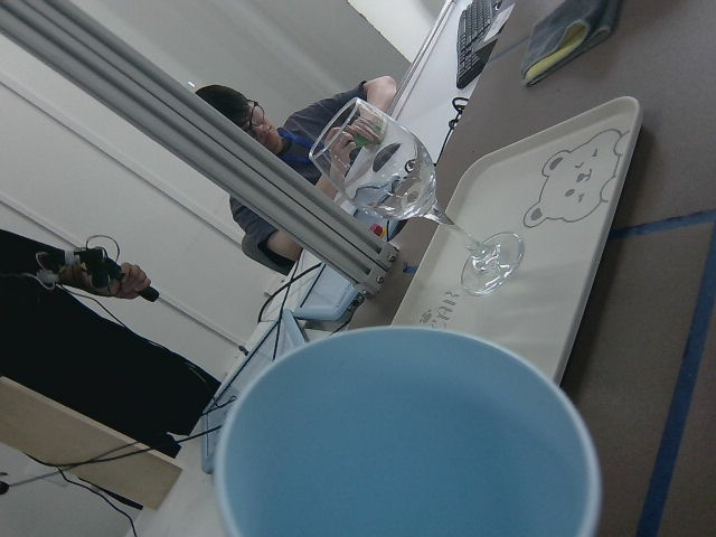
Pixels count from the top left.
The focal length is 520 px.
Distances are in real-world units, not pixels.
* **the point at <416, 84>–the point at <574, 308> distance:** 1224mm
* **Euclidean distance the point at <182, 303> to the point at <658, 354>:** 2289mm
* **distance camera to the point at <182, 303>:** 2375mm
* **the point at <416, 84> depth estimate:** 1452mm
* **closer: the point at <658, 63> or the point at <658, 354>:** the point at <658, 354>
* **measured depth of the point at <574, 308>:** 358mm
